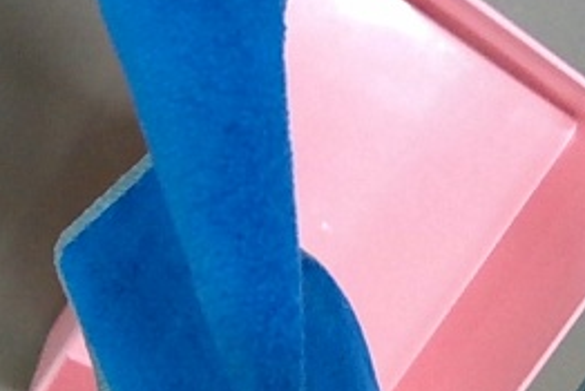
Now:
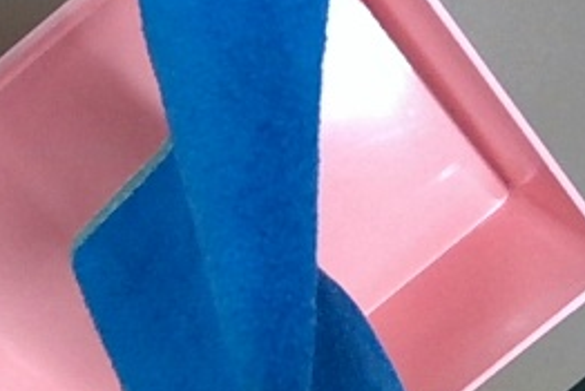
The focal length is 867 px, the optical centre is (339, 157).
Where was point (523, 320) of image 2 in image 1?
out of view
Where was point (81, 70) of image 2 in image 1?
hidden
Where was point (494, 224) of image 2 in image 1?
[572, 151]
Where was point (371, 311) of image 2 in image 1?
[492, 248]
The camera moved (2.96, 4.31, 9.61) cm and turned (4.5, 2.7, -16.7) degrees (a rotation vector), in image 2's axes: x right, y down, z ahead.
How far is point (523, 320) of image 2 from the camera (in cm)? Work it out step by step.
In image 1: out of view, so can't triangulate
Depth by eye: about 40.3 cm
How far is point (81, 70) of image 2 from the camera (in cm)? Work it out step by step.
In image 1: hidden, so can't triangulate
Depth by eye: about 41.6 cm
